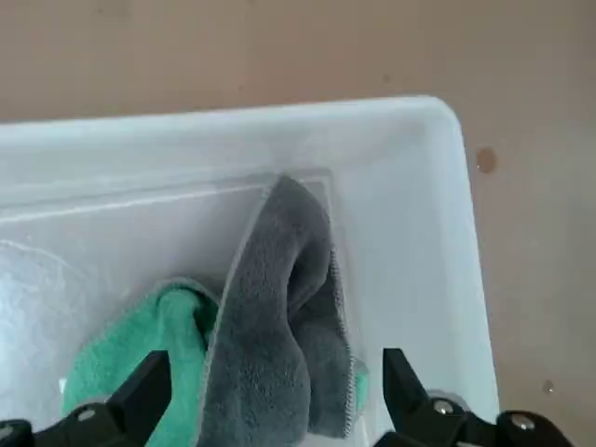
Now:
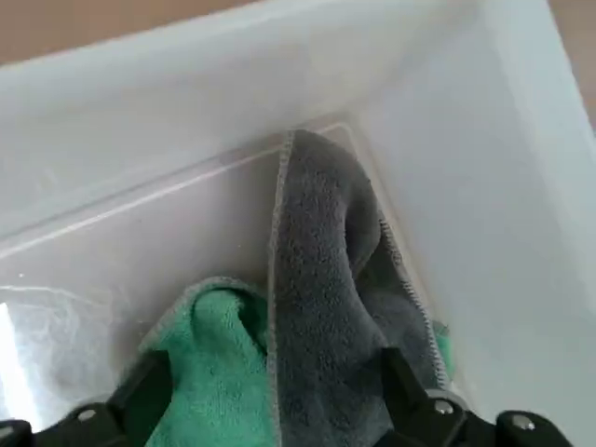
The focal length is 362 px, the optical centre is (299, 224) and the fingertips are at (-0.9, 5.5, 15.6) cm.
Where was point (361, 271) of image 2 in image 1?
[303, 301]
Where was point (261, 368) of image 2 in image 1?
[200, 360]
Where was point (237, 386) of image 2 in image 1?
[177, 370]
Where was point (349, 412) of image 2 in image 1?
[257, 411]
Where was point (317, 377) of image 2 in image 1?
[239, 378]
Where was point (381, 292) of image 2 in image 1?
[317, 326]
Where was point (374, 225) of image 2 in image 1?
[323, 269]
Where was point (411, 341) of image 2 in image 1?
[332, 372]
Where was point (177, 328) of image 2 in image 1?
[141, 311]
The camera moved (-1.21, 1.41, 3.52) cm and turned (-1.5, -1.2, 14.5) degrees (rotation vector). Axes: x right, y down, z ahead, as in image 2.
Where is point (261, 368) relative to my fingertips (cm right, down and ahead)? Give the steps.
Match in image 1: (200, 360)
Lens distortion: small
With the camera's turn undone = (200, 360) rotated by (1.5, 1.2, -14.5) degrees = (244, 368)
Shift in x = 244 - 261 = -17 px
Pixels from centre = 244 - 299 = -55 px
Depth = (focal length · move right - pixels from centre · move ahead) / shift = (362 · (-1.21) - (-55) · 3.52) / (-17) = (-438.02 - (-193.6)) / (-17) = -244.42 / (-17) = 14.4 cm
Right of the camera = (x - centre x) · depth / focal length = (261 - 299) · 14.4 / 362 = -1.5 cm
Down from the camera = (y - centre y) · depth / focal length = (368 - 224) · 14.4 / 362 = 5.7 cm
Offset = (right, down, depth) - fingertips = (-1.5, 5.7, 14.4) - (-0.9, 5.5, 15.6) = (-0.6, 0.2, -1.2) cm
Between the fingers? yes
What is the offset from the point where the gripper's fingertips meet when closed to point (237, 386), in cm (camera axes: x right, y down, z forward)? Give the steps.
Match in image 1: (177, 370)
Lens distortion: small
With the camera's turn undone = (177, 370) rotated by (1.5, 1.2, -14.5) degrees = (225, 383)
Shift in x = 225 - 237 = -12 px
Pixels from centre = 225 - 299 = -74 px
Depth = (focal length · move right - pixels from centre · move ahead) / shift = (362 · (-1.21) - (-74) · 3.52) / (-12) = (-438.02 - (-260.48)) / (-12) = -177.54 / (-12) = 14.8 cm
Right of the camera = (x - centre x) · depth / focal length = (237 - 299) · 14.8 / 362 = -2.5 cm
Down from the camera = (y - centre y) · depth / focal length = (386 - 224) · 14.8 / 362 = 6.6 cm
Offset = (right, down, depth) - fingertips = (-2.5, 6.6, 14.8) - (-0.9, 5.5, 15.6) = (-1.6, 1.1, -0.8) cm
Between the fingers? maybe
